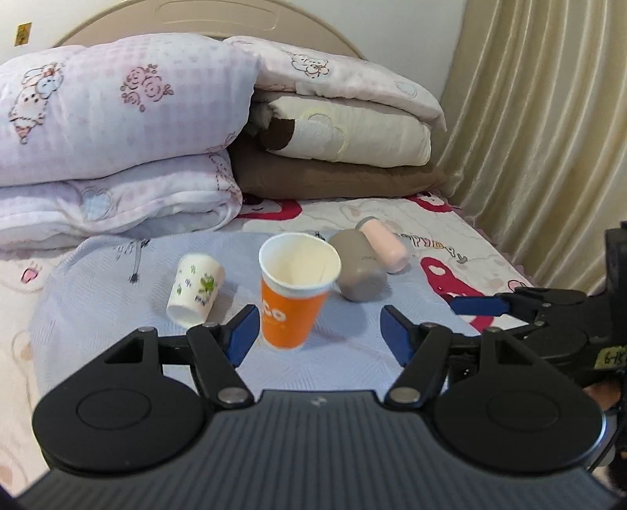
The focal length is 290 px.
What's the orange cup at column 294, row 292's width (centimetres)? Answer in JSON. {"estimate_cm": 7.0}
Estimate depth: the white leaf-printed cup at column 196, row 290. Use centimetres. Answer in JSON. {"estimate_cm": 33.0}
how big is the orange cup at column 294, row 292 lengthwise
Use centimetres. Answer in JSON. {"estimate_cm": 13.2}
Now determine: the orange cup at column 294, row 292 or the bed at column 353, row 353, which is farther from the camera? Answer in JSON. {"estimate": "bed"}
